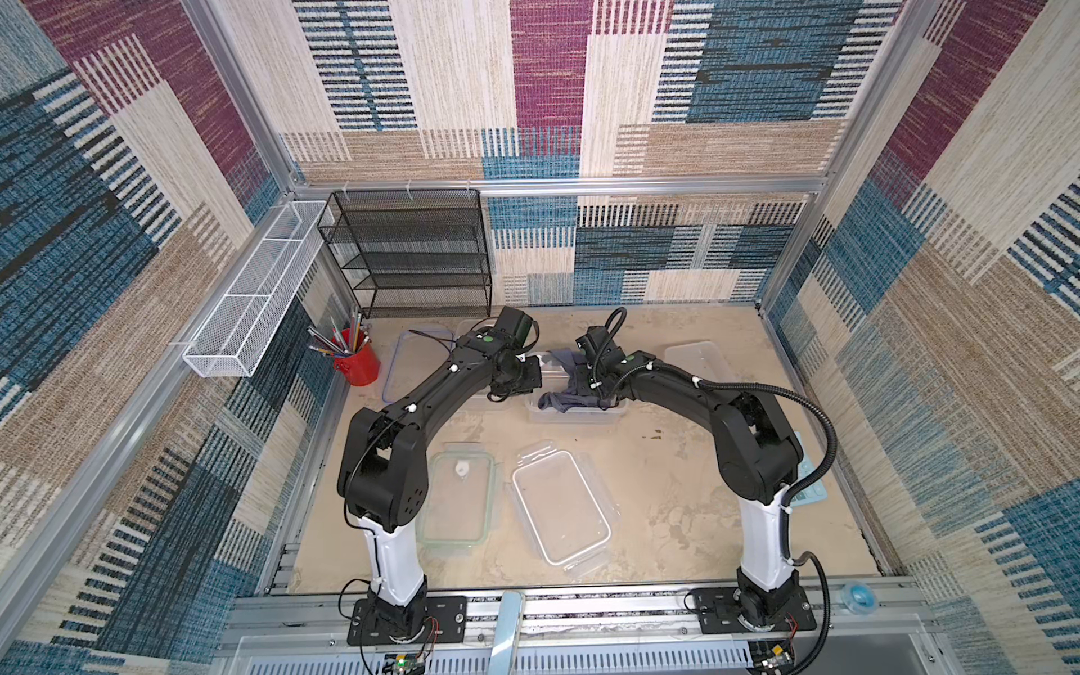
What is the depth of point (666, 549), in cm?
82.6
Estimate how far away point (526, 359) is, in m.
0.837
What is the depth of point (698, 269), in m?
1.180
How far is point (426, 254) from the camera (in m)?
1.120
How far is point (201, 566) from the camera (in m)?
0.702
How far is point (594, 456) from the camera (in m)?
0.941
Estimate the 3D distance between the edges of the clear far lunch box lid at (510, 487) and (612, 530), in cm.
22.3
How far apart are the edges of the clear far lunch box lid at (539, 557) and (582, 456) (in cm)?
22.1
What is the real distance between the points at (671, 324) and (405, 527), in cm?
89.7
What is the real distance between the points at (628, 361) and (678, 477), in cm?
34.2
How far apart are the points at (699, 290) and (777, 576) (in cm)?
79.8
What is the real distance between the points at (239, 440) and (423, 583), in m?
0.441
